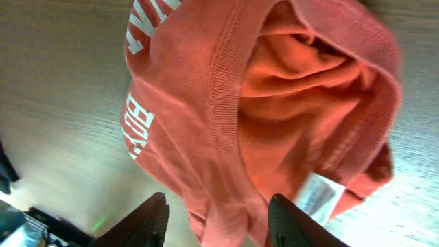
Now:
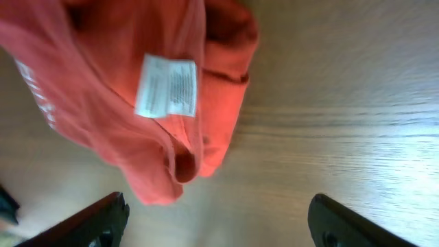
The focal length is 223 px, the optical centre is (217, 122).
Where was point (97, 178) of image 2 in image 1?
[132, 190]
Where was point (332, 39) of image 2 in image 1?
out of view
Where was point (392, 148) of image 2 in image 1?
out of view
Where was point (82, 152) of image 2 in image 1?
[128, 165]
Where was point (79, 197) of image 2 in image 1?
[99, 195]
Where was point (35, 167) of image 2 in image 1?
[59, 155]
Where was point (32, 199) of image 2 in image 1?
[38, 177]
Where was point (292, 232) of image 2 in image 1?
out of view
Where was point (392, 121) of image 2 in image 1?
out of view
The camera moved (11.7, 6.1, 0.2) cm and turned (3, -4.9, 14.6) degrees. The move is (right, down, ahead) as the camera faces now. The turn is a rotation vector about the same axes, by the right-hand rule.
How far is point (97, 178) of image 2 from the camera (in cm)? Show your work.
In image 1: (132, 190)
Lens distortion: small
Corrected for the turn = (132, 190) rotated by (-3, 4.9, -14.6) degrees = (173, 218)
Parallax in x = 173 - 97 = 76 px
Pixels from centre = 173 - 217 = -44 px
Depth = (focal length · move right - pixels from centre · move ahead) / parallax = (223 · 11.7 - (-44) · 0.2) / 76 = (2609.1 - (-8.8)) / 76 = 2617.9 / 76 = 34.4 cm
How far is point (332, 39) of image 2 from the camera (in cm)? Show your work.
In image 1: out of view, so can't triangulate
Depth by eye ≈ 14.4 cm
